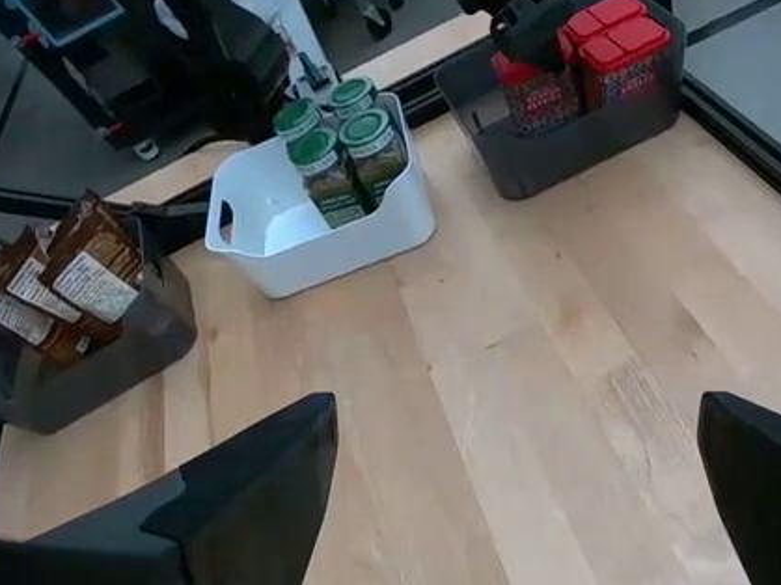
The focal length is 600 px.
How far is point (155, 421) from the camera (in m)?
0.528
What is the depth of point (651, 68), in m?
0.489
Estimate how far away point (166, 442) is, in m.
0.509
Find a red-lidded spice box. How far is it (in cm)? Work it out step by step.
Pixel: (621, 51)
Endpoints: (585, 72), (667, 47)
Size in pixels = sqrt((667 - 585)^2 + (72 - 47)^2) = 86 px
Physical size: about 6.7 cm
Depth = focal length * physical size / size in pixels = 600 * 6.7 / 86 = 46.7 cm
